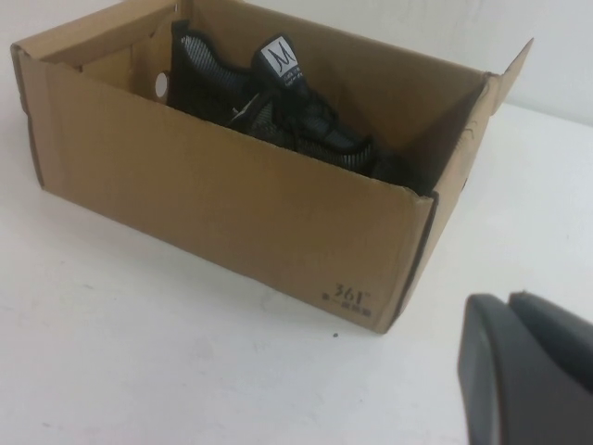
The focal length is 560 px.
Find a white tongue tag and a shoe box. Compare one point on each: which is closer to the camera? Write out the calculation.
White tongue tag: pixel (279, 53), depth ≈ 47.0 cm
Shoe box: pixel (340, 240), depth ≈ 35.4 cm
Depths: 35.4 < 47.0
Closer: shoe box
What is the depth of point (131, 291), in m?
0.394
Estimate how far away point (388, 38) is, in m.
0.744
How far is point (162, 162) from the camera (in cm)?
39.2
